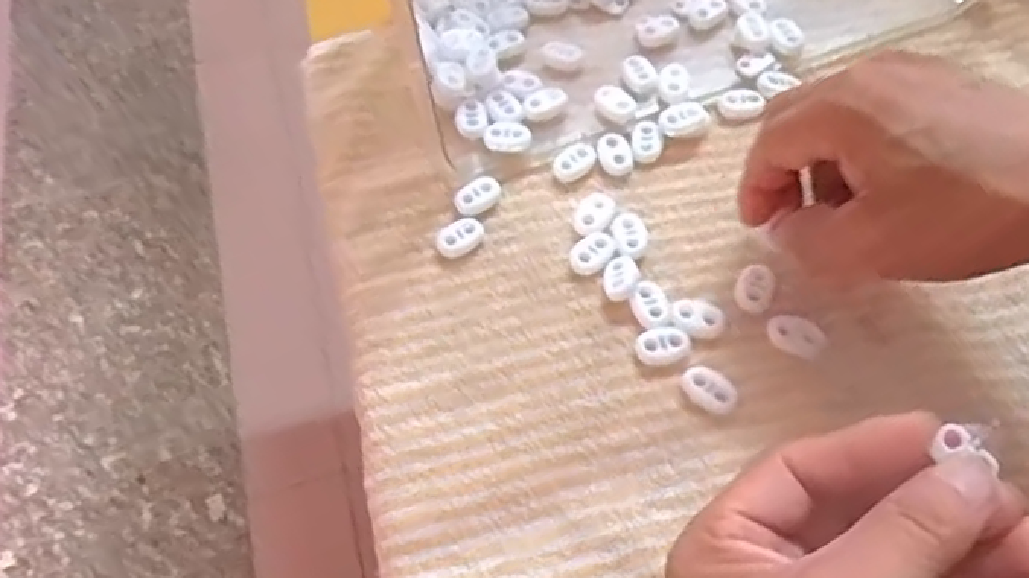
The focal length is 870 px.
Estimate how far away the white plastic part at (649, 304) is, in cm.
36.8
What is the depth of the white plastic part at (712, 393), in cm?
35.1
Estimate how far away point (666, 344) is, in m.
0.358
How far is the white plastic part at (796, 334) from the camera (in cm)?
35.9
